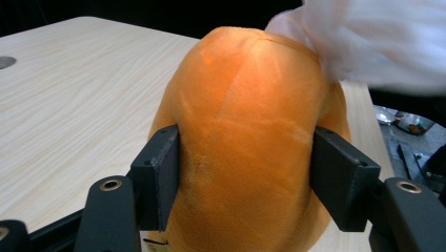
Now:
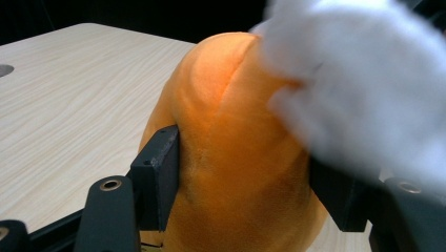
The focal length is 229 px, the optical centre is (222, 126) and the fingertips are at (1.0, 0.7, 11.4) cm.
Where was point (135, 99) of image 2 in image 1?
[141, 91]
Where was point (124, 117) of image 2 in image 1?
[132, 108]
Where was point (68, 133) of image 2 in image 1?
[77, 124]
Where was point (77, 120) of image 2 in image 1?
[84, 111]
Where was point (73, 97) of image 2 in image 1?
[79, 88]
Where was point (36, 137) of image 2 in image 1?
[44, 128]
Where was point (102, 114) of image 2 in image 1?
[109, 106]
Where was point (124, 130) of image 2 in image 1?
[133, 121]
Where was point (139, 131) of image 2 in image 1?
[147, 123]
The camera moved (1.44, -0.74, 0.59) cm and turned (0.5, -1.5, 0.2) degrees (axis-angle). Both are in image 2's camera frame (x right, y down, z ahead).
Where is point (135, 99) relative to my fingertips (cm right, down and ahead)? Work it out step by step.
Match in image 1: (141, 91)
Lens distortion: small
Without the rotation = (141, 91) rotated by (-0.5, 1.5, -0.2) degrees = (148, 94)
Disparity in x = 148 - 135 = 13 px
Pixels from centre = 148 - 222 = -74 px
Depth = (focal length × move right - pixels from centre × move ahead) / disparity = (229 × 1.44 - (-74) × 0.59) / 13 = (329.76 - (-43.66)) / 13 = 373.42 / 13 = 28.7 cm
Right of the camera ≈ -11.1 cm
Down from the camera ≈ -3.4 cm
From the fingertips = (right, down, depth) - fingertips = (-11.1, -3.4, 28.7) - (1.0, 0.7, 11.4) = (-12.1, -4.1, 17.3) cm
Is that point where the fingertips would close? no
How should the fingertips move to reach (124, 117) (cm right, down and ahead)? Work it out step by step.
Match in image 1: (132, 108)
Lens distortion: small
Without the rotation = (132, 108) rotated by (-0.5, 1.5, -0.2) degrees = (139, 110)
Disparity in x = 139 - 124 = 15 px
Pixels from centre = 139 - 222 = -83 px
Depth = (focal length × move right - pixels from centre × move ahead) / disparity = (229 × 1.44 - (-83) × 0.59) / 15 = (329.76 - (-48.97)) / 15 = 378.73 / 15 = 25.2 cm
Right of the camera = (x - centre x) × depth / focal length = (124 - 222) × 25.2 / 229 = -10.8 cm
Down from the camera = (y - centre y) × depth / focal length = (117 - 126) × 25.2 / 229 = -1.0 cm
From the fingertips = (right, down, depth) - fingertips = (-10.8, -1.0, 25.2) - (1.0, 0.7, 11.4) = (-11.8, -1.7, 13.8) cm
Is that point where the fingertips would close? no
